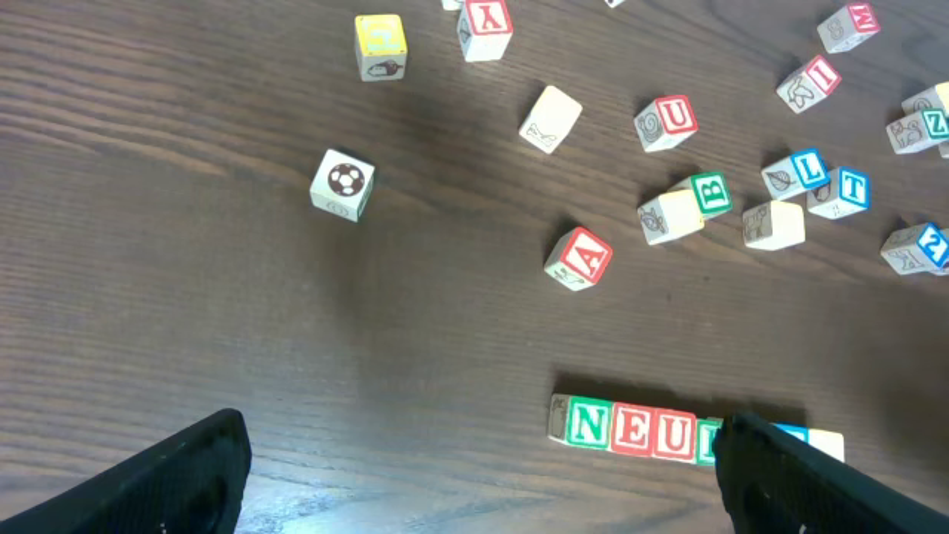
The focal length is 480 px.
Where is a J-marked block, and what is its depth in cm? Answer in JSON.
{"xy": [341, 187], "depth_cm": 28.8}
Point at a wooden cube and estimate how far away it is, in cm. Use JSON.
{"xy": [380, 34], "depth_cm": 31.6}
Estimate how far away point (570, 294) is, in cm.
34.3
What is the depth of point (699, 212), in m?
0.346
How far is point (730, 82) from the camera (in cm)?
42.1
